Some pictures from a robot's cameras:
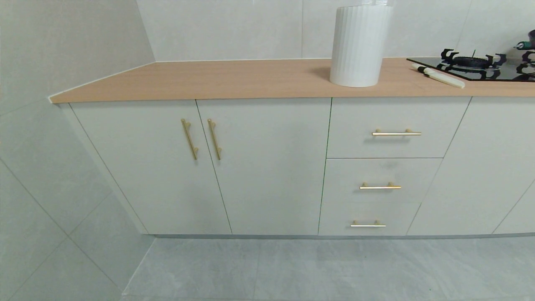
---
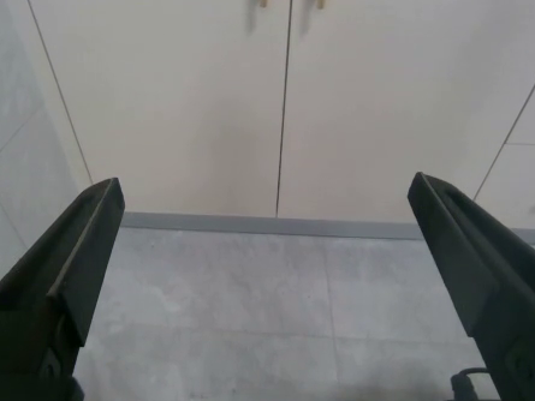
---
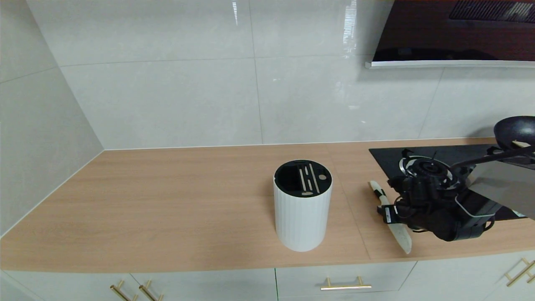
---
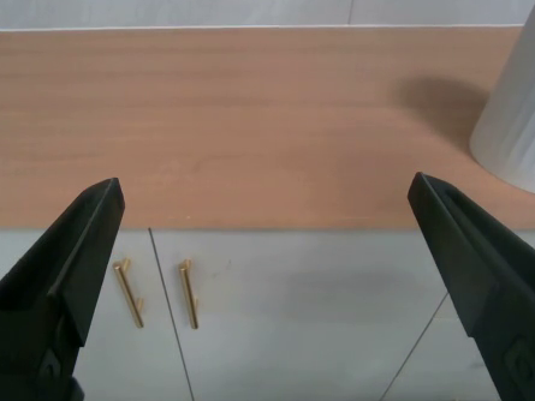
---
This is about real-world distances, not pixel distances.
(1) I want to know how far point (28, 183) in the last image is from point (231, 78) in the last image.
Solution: approx 14.4 inches
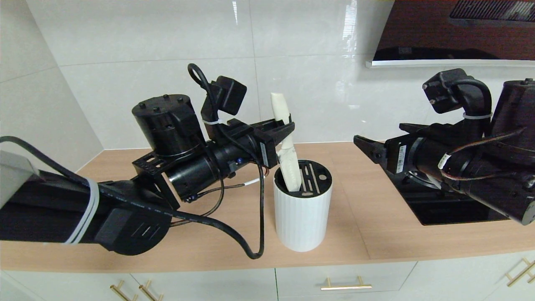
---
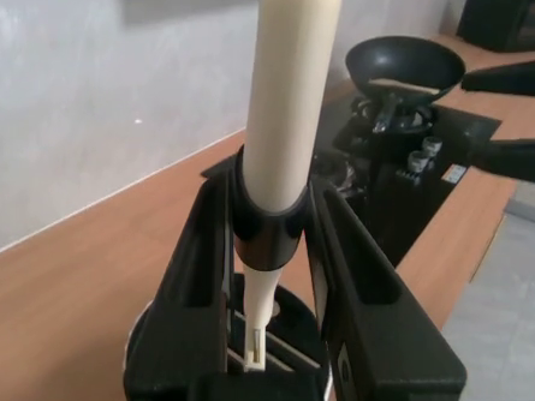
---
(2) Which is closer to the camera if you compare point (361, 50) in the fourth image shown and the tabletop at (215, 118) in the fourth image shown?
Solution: It's the tabletop at (215, 118) in the fourth image shown.
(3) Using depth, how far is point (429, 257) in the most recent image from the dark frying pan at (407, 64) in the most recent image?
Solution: 28.1 inches
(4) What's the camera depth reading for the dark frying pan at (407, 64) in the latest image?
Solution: About 46.0 inches.
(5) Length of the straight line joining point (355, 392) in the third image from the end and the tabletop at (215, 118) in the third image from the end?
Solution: I'd say 25.2 inches.
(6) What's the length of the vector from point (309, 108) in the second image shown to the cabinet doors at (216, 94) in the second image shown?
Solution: That's roughly 6.5 inches.
